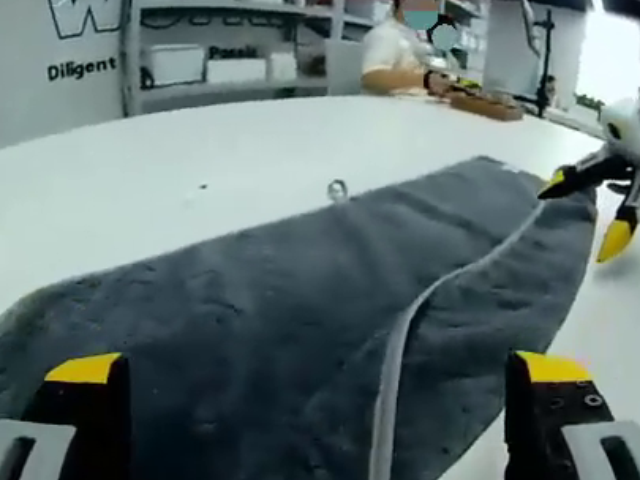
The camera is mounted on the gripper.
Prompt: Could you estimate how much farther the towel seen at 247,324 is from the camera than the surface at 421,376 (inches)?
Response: 1.2 inches

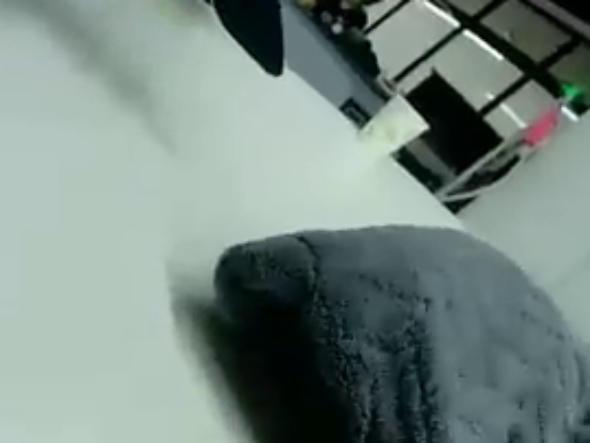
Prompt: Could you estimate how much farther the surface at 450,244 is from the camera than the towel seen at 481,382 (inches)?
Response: 1.6 inches

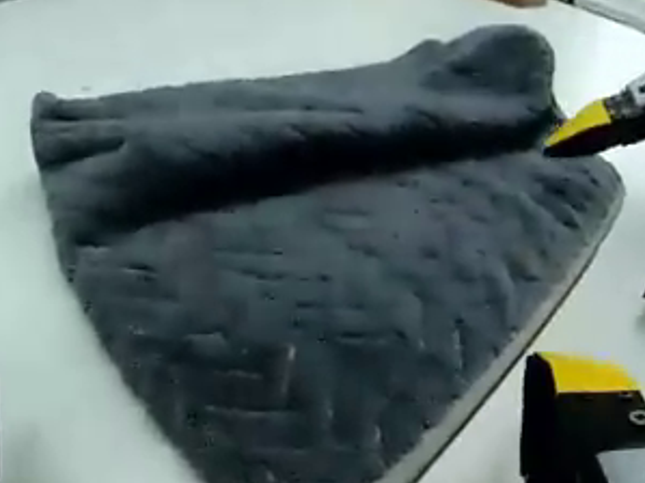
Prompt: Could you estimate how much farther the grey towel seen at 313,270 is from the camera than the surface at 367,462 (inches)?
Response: 2.2 inches

